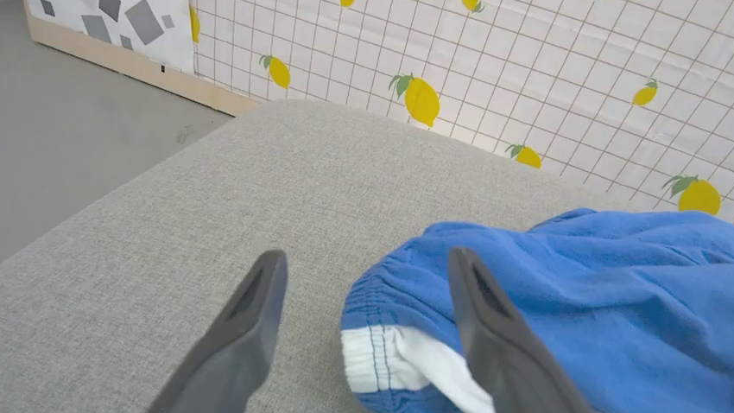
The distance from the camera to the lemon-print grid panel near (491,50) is 32.7 inches.
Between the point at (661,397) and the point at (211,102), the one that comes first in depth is the point at (661,397).
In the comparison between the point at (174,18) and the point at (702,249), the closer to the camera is the point at (702,249).
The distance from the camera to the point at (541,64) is 32.1 inches.
